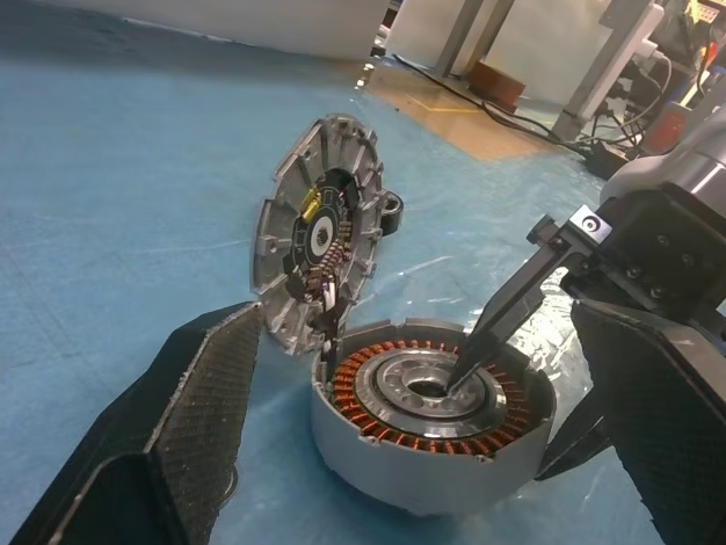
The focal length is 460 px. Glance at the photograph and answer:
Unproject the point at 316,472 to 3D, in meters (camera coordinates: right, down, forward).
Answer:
(-0.017, 0.074, 0.167)

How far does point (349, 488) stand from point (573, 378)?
17.0cm

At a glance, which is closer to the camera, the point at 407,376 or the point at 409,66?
the point at 407,376

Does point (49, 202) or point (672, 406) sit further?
point (49, 202)

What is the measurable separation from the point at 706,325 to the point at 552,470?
75 millimetres

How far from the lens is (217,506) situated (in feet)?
0.248

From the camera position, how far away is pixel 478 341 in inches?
6.92

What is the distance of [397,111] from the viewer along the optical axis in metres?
0.666

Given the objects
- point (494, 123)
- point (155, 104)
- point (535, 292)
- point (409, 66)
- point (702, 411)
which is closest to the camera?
point (702, 411)

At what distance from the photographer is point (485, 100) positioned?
1048mm

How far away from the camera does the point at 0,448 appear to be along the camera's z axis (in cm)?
14.0

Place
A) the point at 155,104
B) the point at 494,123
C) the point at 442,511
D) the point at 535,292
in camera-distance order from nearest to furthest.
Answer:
the point at 442,511
the point at 535,292
the point at 155,104
the point at 494,123

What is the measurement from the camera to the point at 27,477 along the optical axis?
13.6 centimetres

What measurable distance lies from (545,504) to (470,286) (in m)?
0.156

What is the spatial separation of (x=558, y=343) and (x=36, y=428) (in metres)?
0.280

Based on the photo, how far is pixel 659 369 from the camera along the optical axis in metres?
0.071

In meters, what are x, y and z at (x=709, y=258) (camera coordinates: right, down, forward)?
(0.116, -0.005, 0.151)

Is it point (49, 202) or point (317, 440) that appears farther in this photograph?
point (49, 202)

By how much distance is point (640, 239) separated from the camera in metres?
0.158

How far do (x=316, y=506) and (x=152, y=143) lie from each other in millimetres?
289

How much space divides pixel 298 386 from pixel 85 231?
14.0cm

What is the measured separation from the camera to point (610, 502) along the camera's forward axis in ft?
0.656

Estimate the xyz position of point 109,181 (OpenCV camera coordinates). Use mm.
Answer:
(-155, -55, 278)
